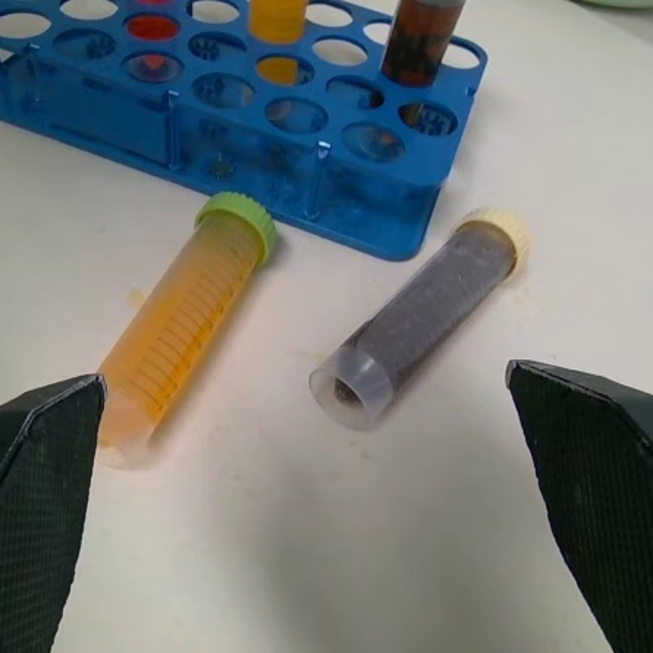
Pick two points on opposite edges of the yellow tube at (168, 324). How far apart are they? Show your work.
Physical size ≈ 2.9 cm
Endpoints: (143, 308), (207, 349)
Size in pixels = √((207 - 143)² + (349 - 308)²) = 76 px
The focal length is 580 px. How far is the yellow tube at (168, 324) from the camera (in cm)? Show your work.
Distance from the camera = focal length × physical size / size in pixels = 580 × 2.9 / 76 = 22.1 cm
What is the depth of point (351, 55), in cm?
31.4
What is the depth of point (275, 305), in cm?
25.1
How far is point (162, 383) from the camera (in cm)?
20.3
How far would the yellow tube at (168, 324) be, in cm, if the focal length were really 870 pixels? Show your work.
Distance from the camera = focal length × physical size / size in pixels = 870 × 2.9 / 76 = 33.2 cm
